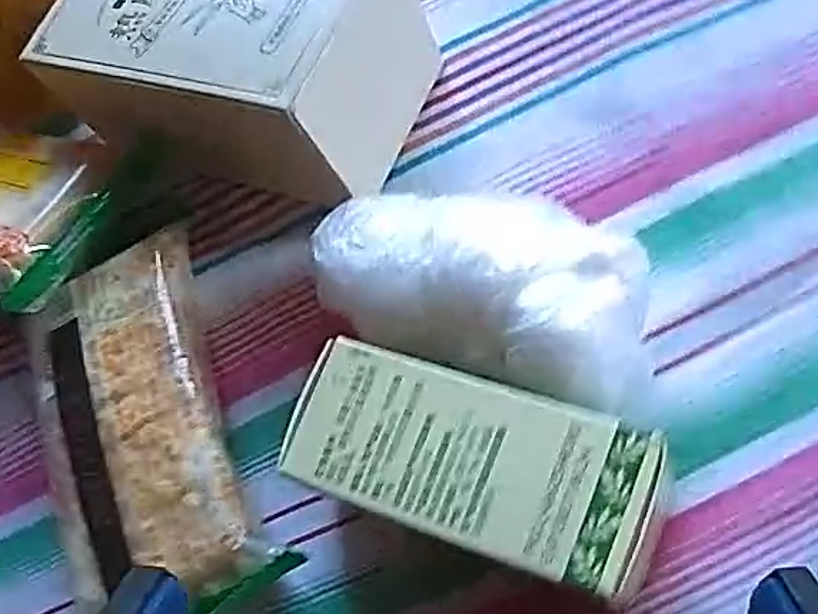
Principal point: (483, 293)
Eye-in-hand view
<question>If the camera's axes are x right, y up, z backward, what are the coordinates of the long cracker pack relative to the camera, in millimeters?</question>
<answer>[-71, -21, -187]</answer>
